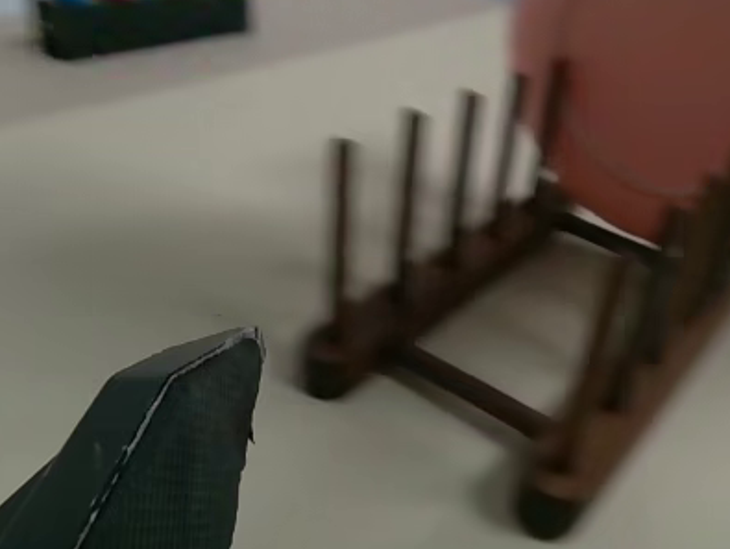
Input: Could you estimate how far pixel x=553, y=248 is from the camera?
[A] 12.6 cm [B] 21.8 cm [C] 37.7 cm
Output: [C]
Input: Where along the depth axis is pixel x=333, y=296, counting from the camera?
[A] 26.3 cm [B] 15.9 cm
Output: [A]
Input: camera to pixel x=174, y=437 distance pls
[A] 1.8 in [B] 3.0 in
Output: [B]
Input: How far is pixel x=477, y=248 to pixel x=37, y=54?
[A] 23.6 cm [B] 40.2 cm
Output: [B]
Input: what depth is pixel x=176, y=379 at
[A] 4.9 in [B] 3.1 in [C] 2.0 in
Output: [B]
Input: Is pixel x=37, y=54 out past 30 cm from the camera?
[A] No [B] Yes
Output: [B]
